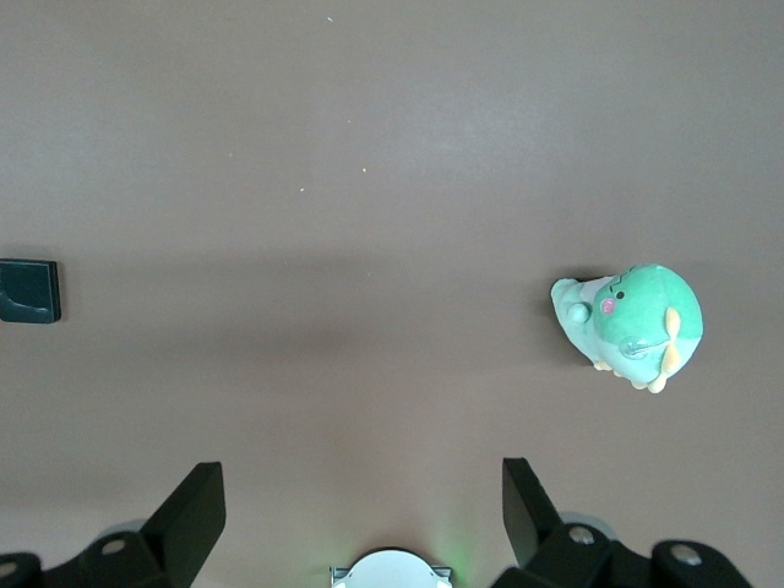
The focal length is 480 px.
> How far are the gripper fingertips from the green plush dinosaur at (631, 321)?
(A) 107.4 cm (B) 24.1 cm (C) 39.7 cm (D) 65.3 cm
(C)
